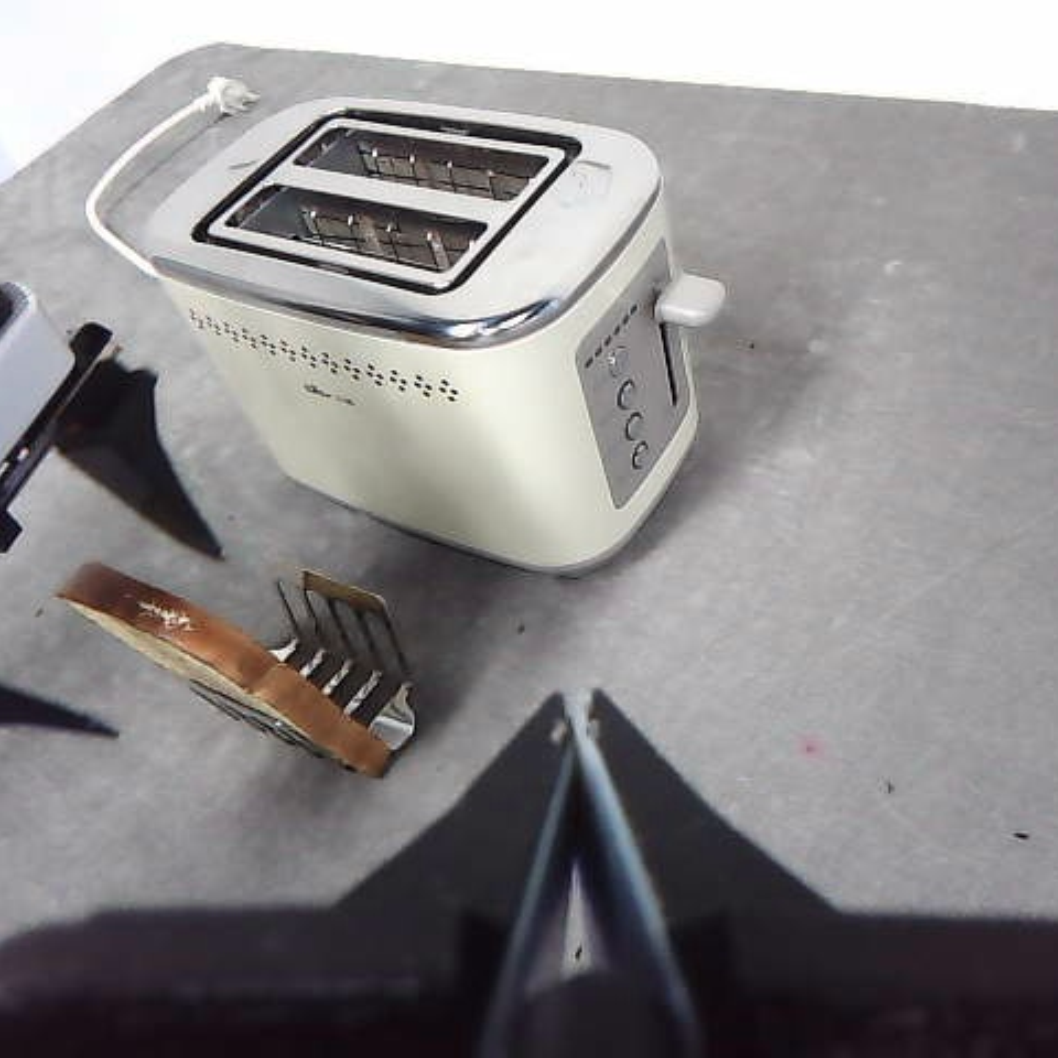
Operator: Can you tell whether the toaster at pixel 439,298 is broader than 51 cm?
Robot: no
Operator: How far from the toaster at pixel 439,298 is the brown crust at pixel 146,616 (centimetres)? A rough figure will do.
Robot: about 16 cm
